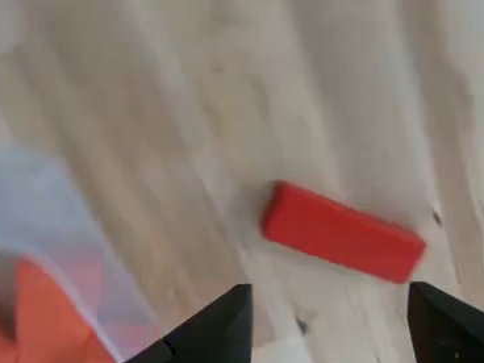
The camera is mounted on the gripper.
the red block seen at (345, 236) end-to-end length	80 mm
the red block seen at (345, 236) measured width	27 mm
camera-to-red block seen at (345, 236) distance	197 mm
